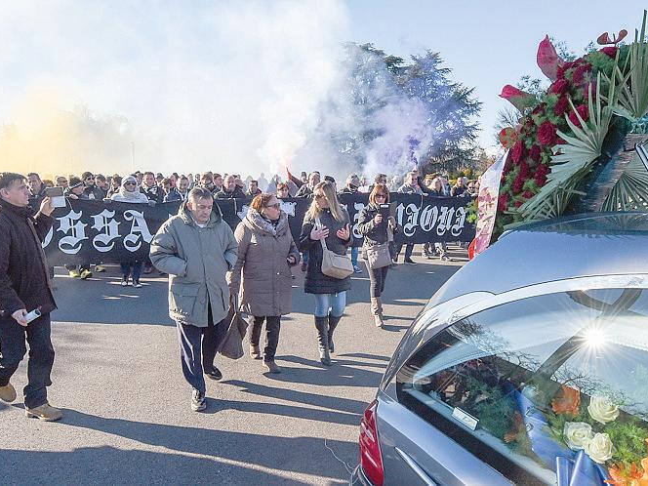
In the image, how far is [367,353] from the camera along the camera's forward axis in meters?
5.63

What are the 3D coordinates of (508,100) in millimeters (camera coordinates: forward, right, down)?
(2990, 1084, -839)

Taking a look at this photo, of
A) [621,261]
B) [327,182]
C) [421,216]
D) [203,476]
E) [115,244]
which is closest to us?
[621,261]

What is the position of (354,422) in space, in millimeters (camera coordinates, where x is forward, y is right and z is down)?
(4084, 248, 1449)

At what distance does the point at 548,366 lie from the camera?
1.56 m

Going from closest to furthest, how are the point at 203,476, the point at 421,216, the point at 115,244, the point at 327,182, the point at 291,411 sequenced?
the point at 203,476 < the point at 291,411 < the point at 327,182 < the point at 115,244 < the point at 421,216

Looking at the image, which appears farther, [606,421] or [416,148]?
[416,148]

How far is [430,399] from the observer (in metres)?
1.78

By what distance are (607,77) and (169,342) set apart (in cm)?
504

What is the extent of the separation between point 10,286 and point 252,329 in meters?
2.34

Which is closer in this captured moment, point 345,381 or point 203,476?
point 203,476

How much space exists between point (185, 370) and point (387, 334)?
2883mm

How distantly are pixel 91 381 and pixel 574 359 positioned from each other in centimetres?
445

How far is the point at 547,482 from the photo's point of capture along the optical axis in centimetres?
141

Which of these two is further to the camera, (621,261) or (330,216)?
(330,216)

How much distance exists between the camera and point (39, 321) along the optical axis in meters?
3.89

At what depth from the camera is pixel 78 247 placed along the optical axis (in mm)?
8452

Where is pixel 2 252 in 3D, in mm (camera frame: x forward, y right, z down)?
(3589, -2337, 67)

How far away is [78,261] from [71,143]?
4761cm

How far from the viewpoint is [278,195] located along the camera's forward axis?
34.4 feet

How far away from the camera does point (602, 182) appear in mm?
2463

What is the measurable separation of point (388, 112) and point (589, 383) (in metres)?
46.6

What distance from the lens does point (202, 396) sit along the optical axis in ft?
13.8
